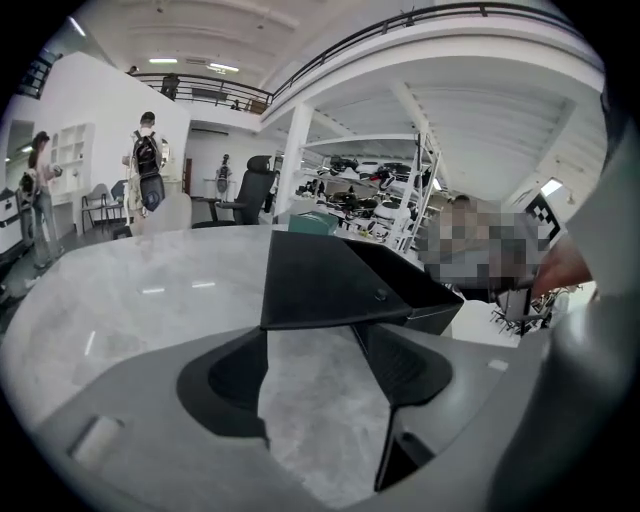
<question>Which of the surface at (374, 246) or the surface at (323, 125) is the shorter distance from the camera? Tell me briefly.</question>
<answer>That would be the surface at (374, 246).</answer>
<question>Is the surface at (291, 390) further away from the camera than the surface at (248, 293)?</question>
<answer>nope</answer>
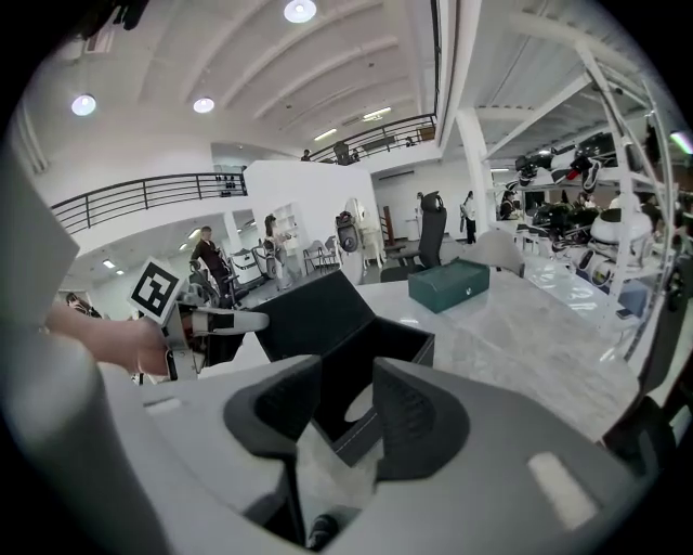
<question>Which of the box at pixel (404, 349) or the surface at (259, 152) is the shorter distance from the camera? Tell me briefly.</question>
<answer>That would be the box at pixel (404, 349).</answer>
<question>Is the lid at pixel (315, 314) further away from the camera than the surface at (225, 217)?</question>
<answer>nope</answer>
